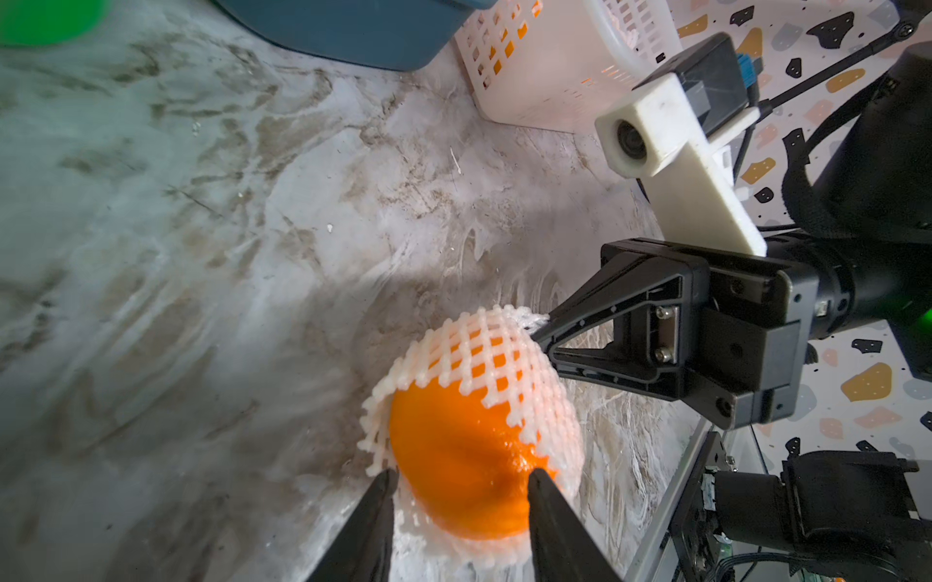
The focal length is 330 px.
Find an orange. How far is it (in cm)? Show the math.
Location: (464, 459)
Endpoints: (413, 494), (510, 427)
Size in pixels = sqrt((510 - 413)^2 + (494 - 427)^2) = 118 px
True size ≈ 3.7 cm
Depth = focal length * true size / size in pixels = 330 * 3.7 / 118 = 10.3 cm
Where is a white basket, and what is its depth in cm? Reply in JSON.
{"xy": [555, 57], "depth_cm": 19.4}
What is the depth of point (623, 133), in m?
0.145
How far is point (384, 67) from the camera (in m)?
0.192
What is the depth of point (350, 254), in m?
0.156
